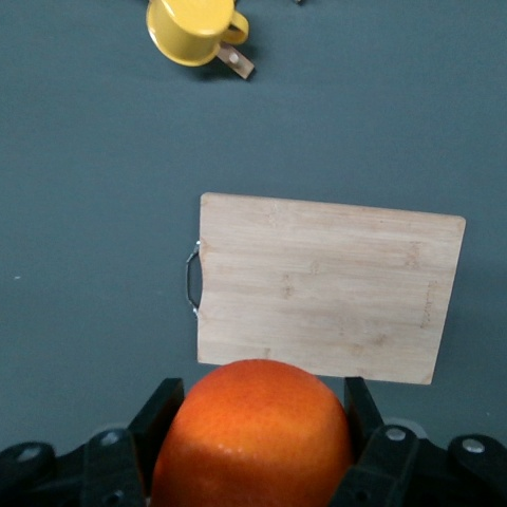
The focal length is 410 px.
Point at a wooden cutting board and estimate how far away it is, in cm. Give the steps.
Location: (331, 289)
Endpoints: (203, 276), (447, 301)
Apparent size = √((447 − 203)² + (301 − 276)²) = 245 px
Physical size ≈ 32.2 cm
Distance = focal length × physical size / apparent size = 410 × 32.2 / 245 = 53.9 cm
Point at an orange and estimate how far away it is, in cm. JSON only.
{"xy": [258, 437], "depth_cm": 11.2}
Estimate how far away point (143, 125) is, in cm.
49.6
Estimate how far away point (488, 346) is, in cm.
56.5
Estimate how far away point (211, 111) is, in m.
0.489
